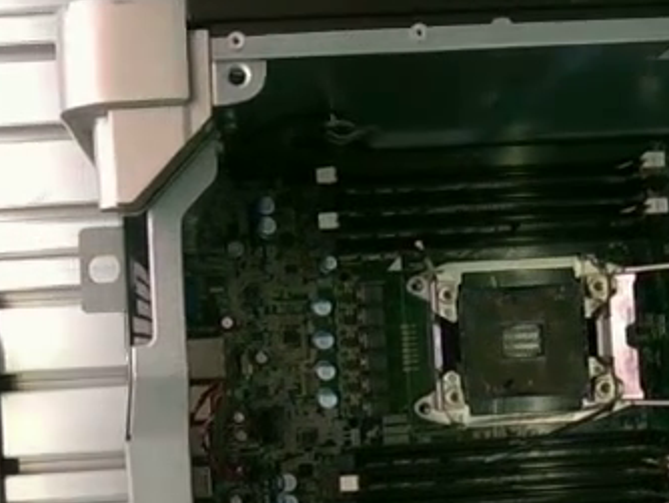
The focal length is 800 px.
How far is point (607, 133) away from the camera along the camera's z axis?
0.38 meters

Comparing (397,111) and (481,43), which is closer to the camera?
(481,43)

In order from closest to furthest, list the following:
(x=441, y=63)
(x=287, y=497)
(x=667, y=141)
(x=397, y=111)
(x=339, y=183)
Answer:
1. (x=441, y=63)
2. (x=397, y=111)
3. (x=287, y=497)
4. (x=339, y=183)
5. (x=667, y=141)

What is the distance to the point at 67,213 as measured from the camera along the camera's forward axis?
371mm

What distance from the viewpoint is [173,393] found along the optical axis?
0.21 metres

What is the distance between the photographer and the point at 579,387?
374 millimetres

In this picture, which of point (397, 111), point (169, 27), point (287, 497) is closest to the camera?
point (169, 27)

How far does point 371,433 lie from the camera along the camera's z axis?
36.0 cm

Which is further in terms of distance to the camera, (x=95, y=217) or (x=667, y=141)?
(x=667, y=141)

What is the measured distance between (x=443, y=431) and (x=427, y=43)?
7.76 inches

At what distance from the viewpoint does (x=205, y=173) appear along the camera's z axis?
22.8 cm

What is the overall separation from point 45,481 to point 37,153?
0.16 m

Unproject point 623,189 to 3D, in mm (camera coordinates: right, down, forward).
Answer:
(131, -27, 386)

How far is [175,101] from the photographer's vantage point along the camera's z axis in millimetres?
214

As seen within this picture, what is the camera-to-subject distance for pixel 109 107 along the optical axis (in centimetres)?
21.3

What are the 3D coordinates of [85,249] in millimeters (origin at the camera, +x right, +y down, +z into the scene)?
(-71, -1, 221)

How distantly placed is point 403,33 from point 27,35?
0.23m

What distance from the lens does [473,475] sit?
363 mm

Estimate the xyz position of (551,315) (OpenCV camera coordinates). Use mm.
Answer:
(98, 30, 377)

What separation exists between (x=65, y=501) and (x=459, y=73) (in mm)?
257

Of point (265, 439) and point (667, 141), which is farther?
point (667, 141)

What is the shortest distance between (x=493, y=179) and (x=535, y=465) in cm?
13.2

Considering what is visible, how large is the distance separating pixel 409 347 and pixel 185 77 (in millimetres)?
192
